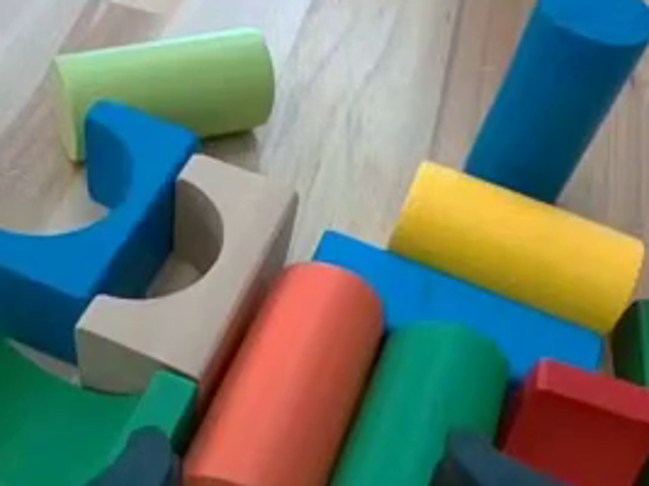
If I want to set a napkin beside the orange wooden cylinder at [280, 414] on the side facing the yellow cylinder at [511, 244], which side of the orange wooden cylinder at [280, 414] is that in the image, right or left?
right
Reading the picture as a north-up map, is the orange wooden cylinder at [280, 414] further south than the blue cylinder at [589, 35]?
yes
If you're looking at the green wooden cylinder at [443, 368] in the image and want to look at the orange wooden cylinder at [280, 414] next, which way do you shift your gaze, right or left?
left
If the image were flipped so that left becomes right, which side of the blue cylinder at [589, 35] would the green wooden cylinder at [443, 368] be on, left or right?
right
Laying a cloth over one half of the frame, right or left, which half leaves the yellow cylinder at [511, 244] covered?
right
